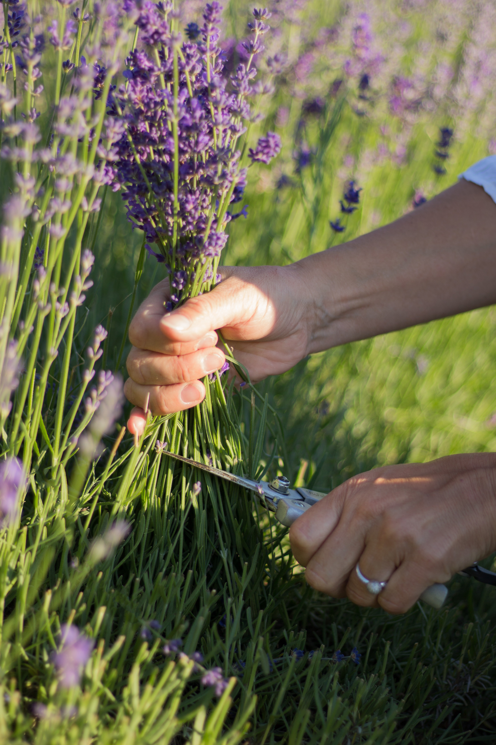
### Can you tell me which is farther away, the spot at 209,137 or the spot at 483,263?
Probably the spot at 483,263.

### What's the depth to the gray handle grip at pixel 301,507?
Maybe 414 mm.

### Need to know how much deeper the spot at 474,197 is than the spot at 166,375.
Around 115 mm deeper.

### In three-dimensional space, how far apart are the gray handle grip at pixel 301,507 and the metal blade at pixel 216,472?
They're about 52 mm apart.

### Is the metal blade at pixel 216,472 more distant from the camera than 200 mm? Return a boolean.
true

